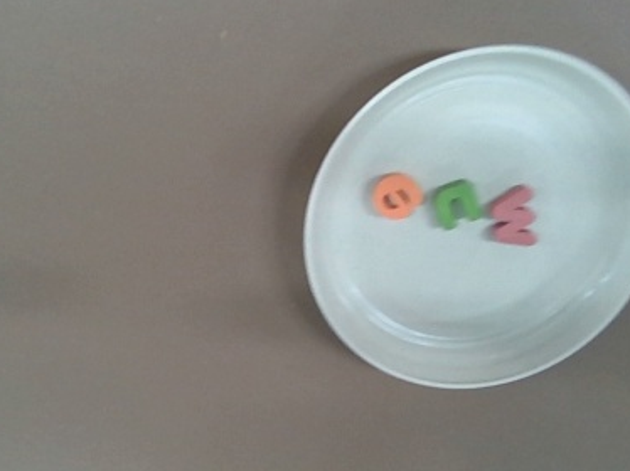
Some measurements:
> Would the spot at (x=103, y=135) be farther from the viewpoint than the spot at (x=322, y=458)? Write 1 for yes and 0 for no.
0
> How far does the spot at (x=219, y=362) lie from the point of view of this shot?
41.0 cm
> What's the depth of the spot at (x=383, y=268) in this frame?
38.9 cm
> Estimate depth: the spot at (x=413, y=204).
37.2 cm
> Less than 86 cm between the lens and the spot at (x=327, y=308)? Write 1 for yes and 0 for no.
1
> Please report the distance between the lens and the spot at (x=437, y=140).
36.7 cm
> Compute the norm of the vector from the spot at (x=327, y=308) to the spot at (x=383, y=268).
4.3 cm
> How far does the spot at (x=413, y=204) sit from the spot at (x=219, y=362)?
15.7 cm
